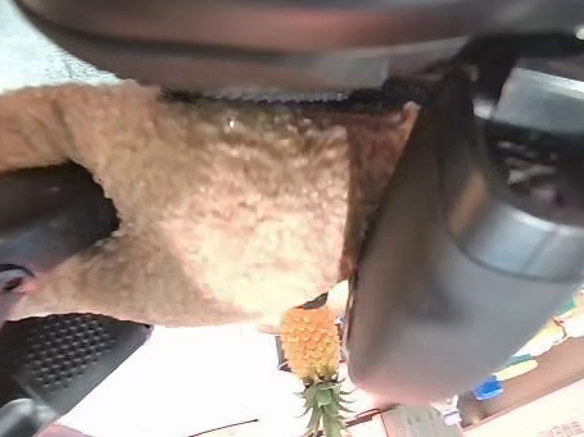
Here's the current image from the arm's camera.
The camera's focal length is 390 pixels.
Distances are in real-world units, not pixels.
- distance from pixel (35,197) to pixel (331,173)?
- 6.9cm
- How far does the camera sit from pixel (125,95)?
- 9.1cm
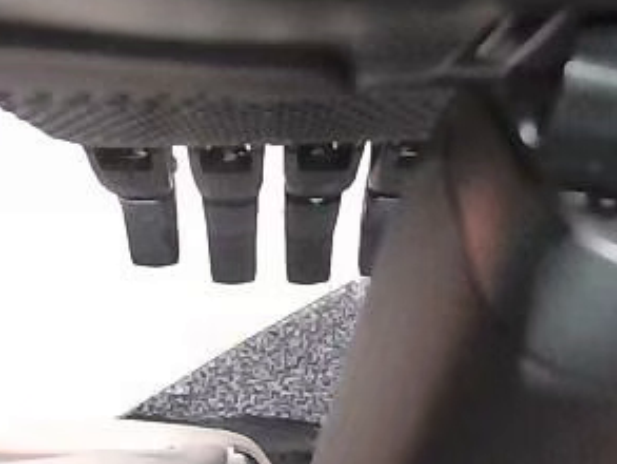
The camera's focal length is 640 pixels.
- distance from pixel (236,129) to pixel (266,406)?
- 43.5cm
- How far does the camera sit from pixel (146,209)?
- 16.5cm
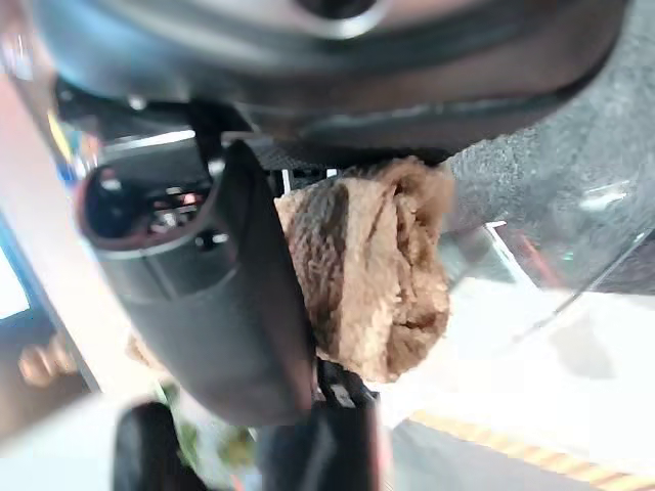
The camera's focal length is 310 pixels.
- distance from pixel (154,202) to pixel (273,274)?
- 2.9cm
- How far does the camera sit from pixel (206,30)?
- 4.3cm
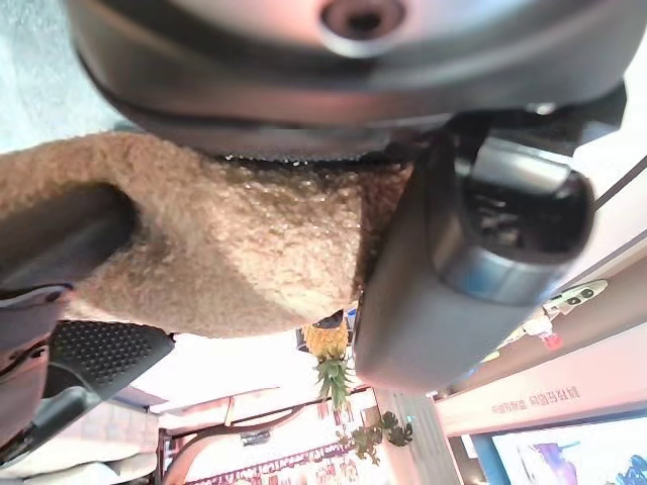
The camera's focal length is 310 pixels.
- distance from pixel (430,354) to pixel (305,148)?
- 6.1cm
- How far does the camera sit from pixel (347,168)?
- 8.0cm
